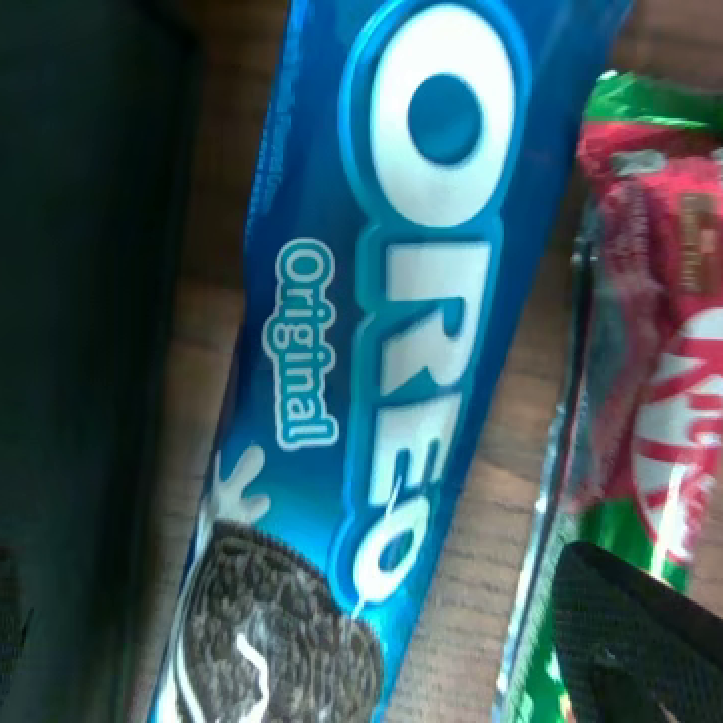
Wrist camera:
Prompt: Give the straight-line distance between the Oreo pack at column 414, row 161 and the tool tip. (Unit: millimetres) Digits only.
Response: 64

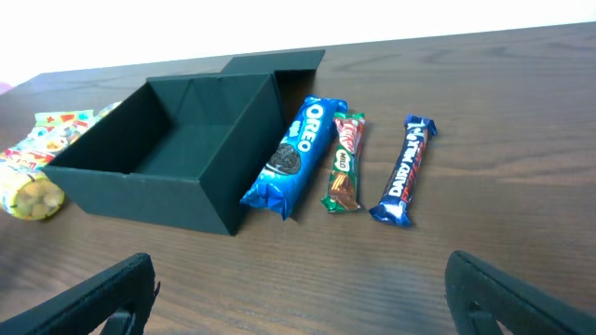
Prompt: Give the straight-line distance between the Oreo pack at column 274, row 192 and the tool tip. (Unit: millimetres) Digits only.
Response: 180

